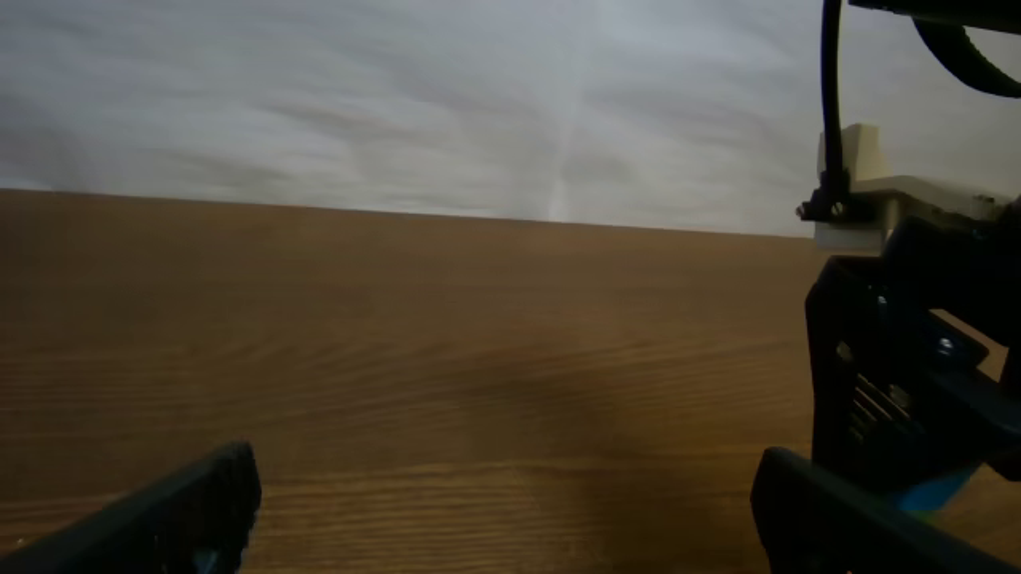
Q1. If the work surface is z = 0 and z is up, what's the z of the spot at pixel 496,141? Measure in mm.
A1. 98 millimeters

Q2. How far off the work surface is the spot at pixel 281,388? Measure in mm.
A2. 0 millimeters

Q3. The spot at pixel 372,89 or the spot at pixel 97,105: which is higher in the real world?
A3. the spot at pixel 372,89

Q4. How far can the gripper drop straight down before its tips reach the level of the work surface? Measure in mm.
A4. 176 millimeters

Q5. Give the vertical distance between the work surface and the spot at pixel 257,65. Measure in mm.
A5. 149 millimeters

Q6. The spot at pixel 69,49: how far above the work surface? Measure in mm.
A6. 142 millimeters

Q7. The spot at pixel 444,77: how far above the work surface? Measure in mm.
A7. 161 millimeters

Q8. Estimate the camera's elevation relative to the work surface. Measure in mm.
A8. 254 millimeters

